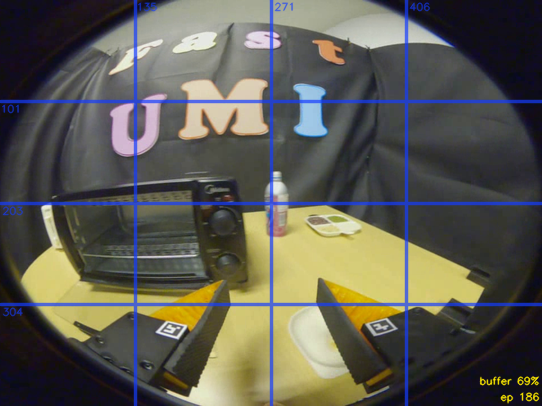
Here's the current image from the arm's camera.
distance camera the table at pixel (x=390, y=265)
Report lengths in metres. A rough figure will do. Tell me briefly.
Somewhere near 0.32 m.
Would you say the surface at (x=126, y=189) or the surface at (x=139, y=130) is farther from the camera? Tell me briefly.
The surface at (x=139, y=130) is deeper.
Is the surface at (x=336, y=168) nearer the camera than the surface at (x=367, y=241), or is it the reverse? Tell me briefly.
The surface at (x=367, y=241) sits closer.
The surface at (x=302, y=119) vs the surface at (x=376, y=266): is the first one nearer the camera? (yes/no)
No
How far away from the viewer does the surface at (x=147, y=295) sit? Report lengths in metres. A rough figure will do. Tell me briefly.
It's 0.23 m away.
